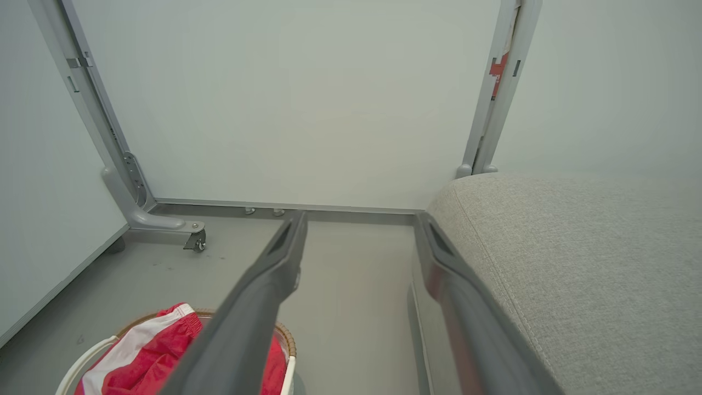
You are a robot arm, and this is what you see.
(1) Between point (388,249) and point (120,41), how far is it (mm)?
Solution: My estimate is 867 millimetres.
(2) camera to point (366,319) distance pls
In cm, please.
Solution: I'd say 60.9 centimetres.
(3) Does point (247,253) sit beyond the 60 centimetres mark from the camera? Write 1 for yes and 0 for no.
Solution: 1
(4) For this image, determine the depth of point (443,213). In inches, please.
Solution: About 17.2 inches.
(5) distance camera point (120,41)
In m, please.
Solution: Somewhere near 0.619 metres.
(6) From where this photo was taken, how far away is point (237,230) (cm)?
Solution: 86.2 centimetres from the camera.
